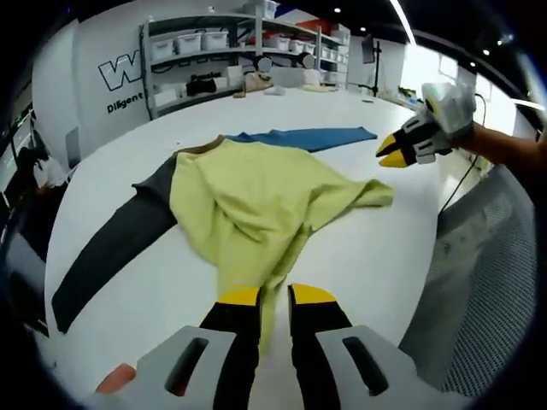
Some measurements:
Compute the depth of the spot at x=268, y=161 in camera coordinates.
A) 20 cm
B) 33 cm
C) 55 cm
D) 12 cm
B

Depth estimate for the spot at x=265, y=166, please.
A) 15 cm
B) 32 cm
B

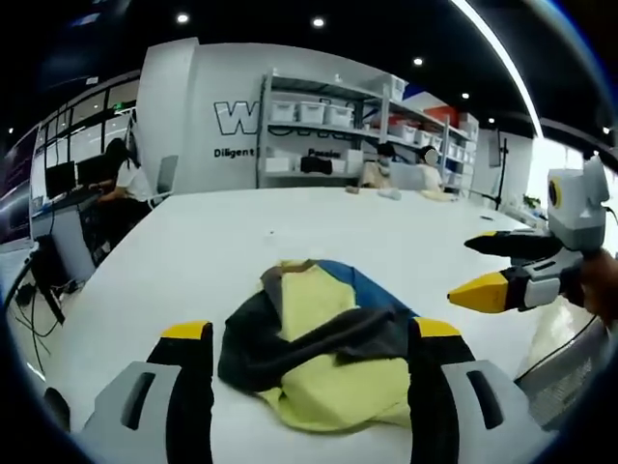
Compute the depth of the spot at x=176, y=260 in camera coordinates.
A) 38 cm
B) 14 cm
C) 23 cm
A

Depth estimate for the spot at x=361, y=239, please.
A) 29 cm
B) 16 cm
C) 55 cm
C

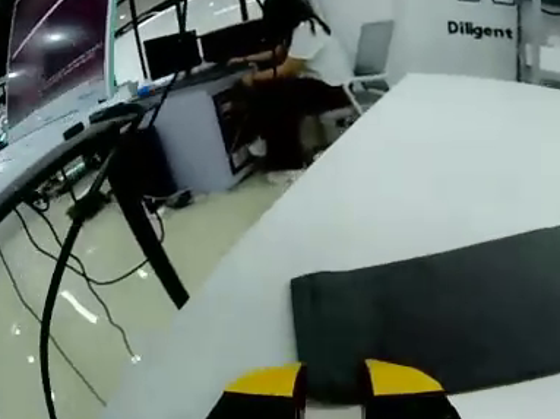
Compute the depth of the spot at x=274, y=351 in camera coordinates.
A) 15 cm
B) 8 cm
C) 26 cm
A

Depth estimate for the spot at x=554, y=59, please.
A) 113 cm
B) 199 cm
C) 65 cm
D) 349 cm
A

